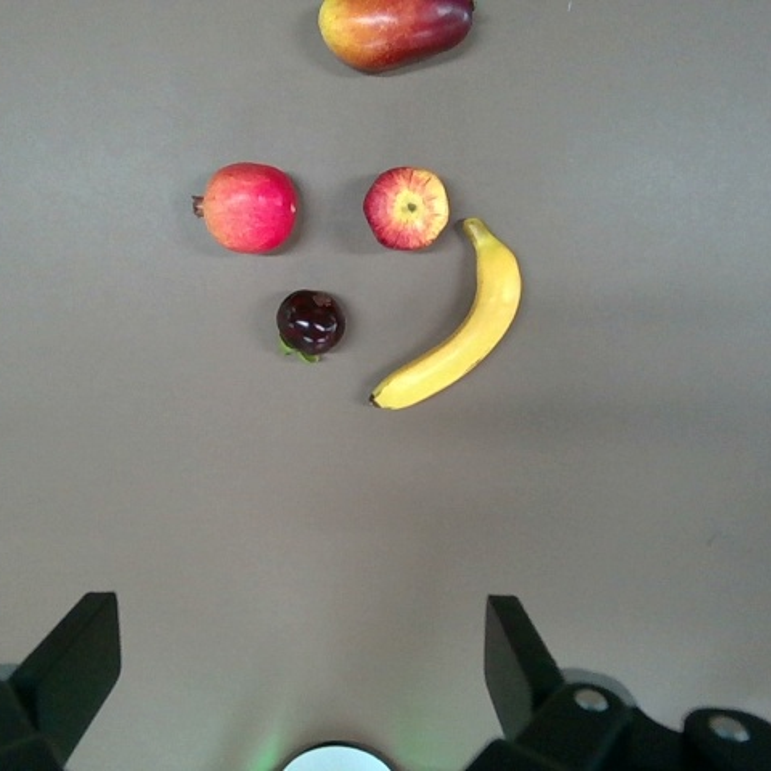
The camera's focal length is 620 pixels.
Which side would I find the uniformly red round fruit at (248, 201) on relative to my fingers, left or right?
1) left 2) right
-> 1
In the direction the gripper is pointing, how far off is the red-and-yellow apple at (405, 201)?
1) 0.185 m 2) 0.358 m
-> 2
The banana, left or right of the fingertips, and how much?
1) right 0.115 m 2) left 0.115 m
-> 1
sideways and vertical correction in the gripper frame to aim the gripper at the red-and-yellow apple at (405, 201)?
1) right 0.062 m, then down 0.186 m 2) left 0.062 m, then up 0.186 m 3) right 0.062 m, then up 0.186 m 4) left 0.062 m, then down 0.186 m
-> 3
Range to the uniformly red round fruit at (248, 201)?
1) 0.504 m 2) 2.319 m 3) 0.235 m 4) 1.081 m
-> 1
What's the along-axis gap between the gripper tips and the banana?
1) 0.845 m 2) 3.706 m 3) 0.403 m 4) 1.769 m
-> 3
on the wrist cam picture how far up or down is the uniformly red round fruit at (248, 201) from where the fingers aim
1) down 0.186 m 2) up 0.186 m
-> 2
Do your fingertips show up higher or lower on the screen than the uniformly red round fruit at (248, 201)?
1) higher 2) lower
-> 2
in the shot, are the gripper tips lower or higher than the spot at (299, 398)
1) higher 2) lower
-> 2
